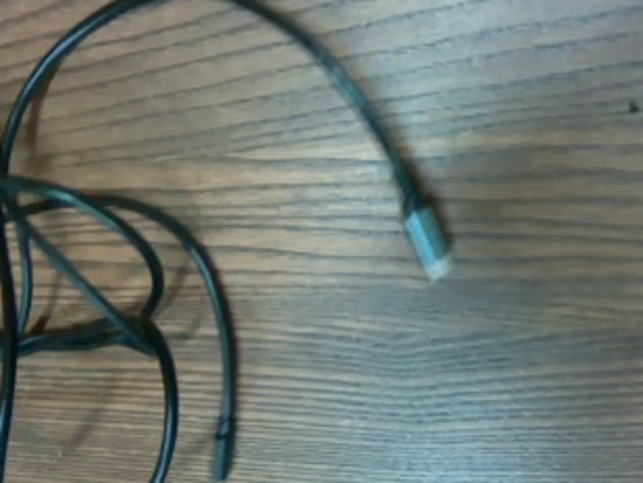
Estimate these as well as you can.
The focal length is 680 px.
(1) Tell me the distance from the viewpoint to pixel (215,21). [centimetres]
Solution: 25 cm.
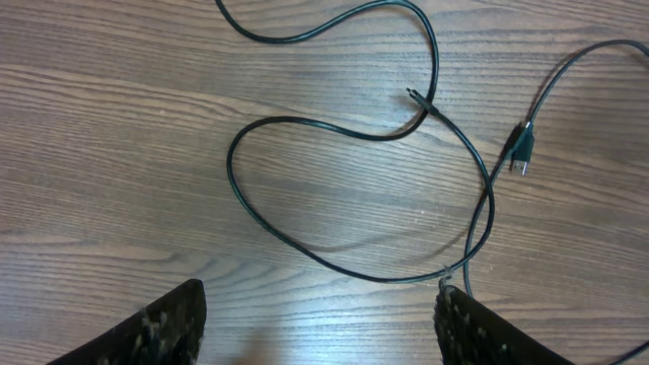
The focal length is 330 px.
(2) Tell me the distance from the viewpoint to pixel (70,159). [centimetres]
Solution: 32 cm.
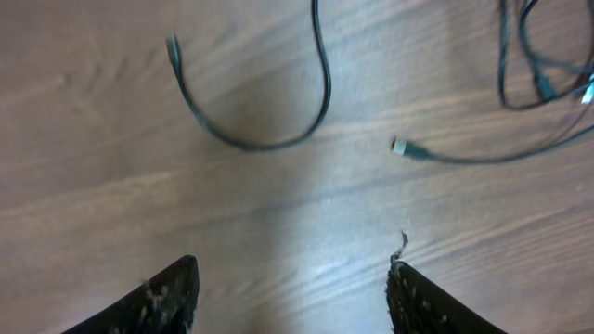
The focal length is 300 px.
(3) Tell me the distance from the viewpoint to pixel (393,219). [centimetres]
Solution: 35 cm.
